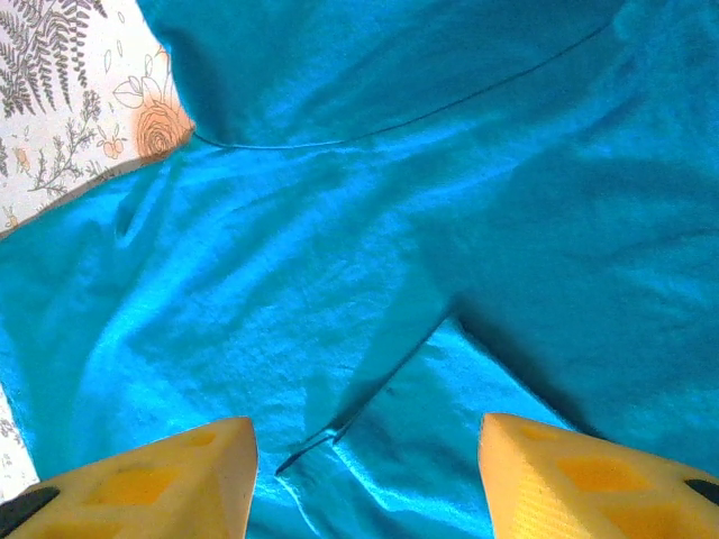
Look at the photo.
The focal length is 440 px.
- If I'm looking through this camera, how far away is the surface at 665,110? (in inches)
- 5.0in
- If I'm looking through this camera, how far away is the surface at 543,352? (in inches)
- 6.4in
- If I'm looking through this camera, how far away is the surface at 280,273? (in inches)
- 8.6in
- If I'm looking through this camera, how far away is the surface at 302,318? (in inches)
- 8.6in
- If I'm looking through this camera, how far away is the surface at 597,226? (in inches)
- 5.7in
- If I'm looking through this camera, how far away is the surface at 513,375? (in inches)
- 6.5in
